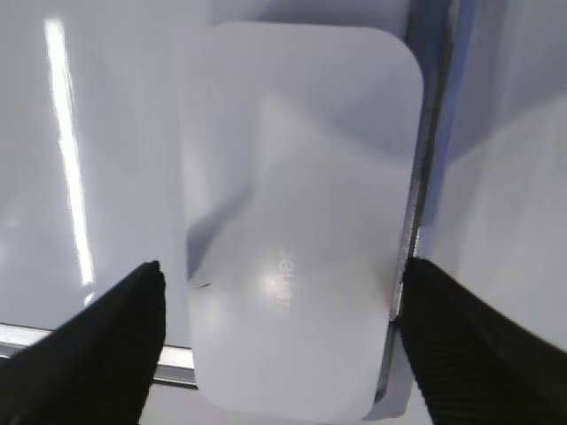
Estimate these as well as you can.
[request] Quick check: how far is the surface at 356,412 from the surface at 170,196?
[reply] Best guess: 10.0 cm.
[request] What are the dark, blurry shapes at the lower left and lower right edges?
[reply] The gripper's fingers
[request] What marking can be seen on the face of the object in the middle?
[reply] It has some small, faint lettering on it.
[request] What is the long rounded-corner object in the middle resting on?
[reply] It is resting on a smooth, pale surface.
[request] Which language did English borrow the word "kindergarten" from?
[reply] German
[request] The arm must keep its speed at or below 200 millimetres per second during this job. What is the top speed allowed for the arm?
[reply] The arm may move at up to 200 millimetres per second.
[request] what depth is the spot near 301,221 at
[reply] It's roughly 11.9 cm from the lens.
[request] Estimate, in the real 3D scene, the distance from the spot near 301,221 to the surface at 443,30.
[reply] It comes to 6.7 cm.
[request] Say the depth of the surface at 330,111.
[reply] Maybe 11.0 cm.
